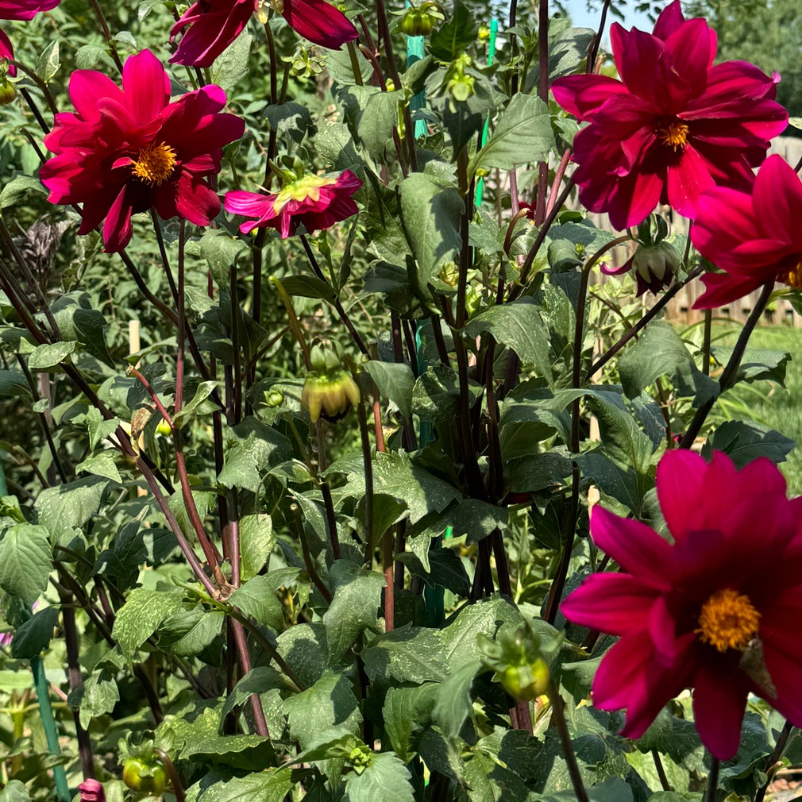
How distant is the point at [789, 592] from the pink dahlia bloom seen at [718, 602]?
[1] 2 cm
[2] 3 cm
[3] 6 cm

2

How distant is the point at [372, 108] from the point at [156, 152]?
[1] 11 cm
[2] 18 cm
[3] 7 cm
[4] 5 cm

1

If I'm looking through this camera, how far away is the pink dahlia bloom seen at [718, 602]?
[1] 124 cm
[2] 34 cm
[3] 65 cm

3

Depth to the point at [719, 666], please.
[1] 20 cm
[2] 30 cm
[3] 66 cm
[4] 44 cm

3

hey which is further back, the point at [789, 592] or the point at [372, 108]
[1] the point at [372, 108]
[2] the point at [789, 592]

1

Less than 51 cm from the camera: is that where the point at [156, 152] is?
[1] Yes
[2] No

2

